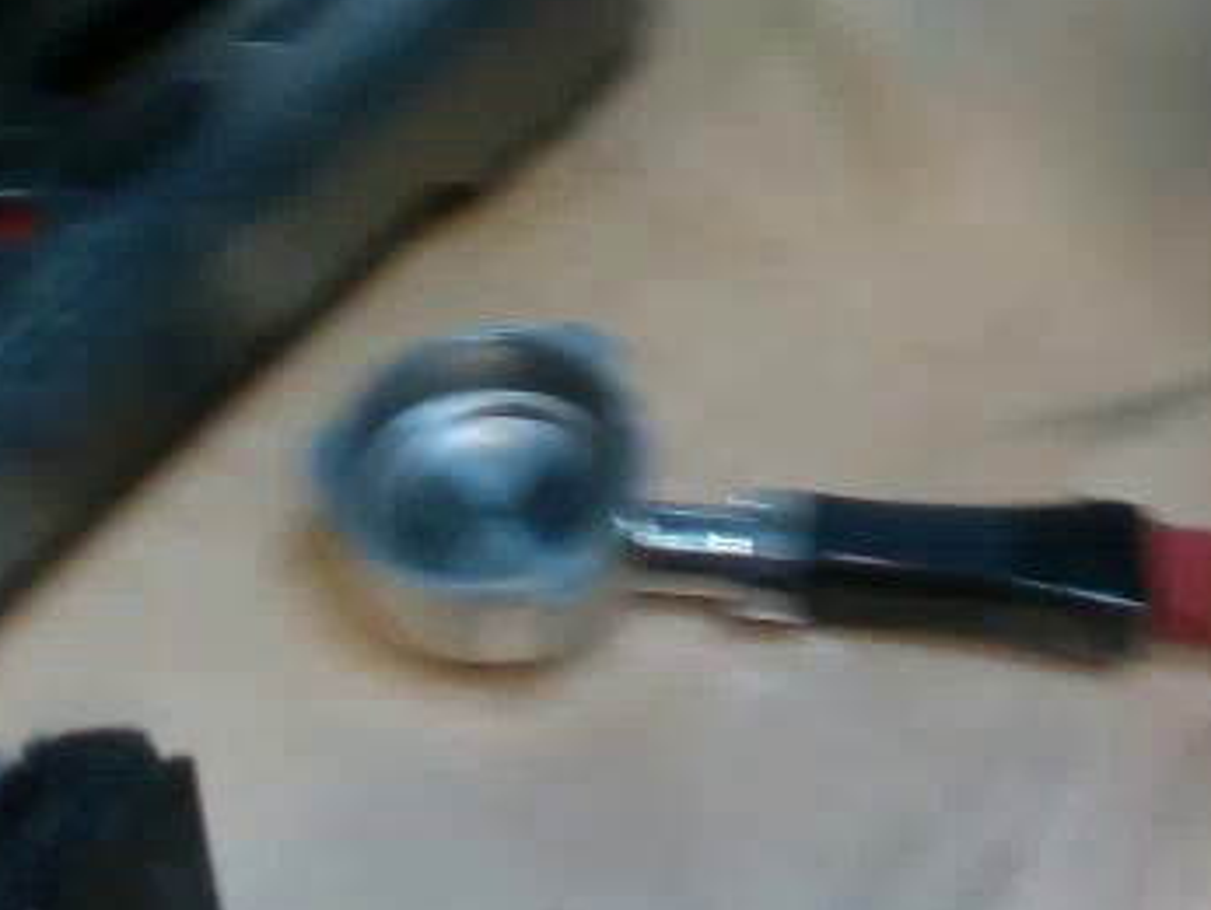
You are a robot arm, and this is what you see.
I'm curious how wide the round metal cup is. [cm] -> 5.7
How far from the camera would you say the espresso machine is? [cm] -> 43.0
